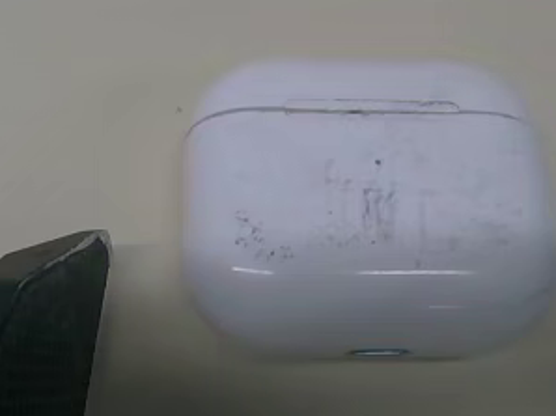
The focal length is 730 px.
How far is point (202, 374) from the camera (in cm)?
10.0
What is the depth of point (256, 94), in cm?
10.2
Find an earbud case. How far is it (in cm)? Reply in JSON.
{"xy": [362, 208], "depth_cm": 9.2}
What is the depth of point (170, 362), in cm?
10.0
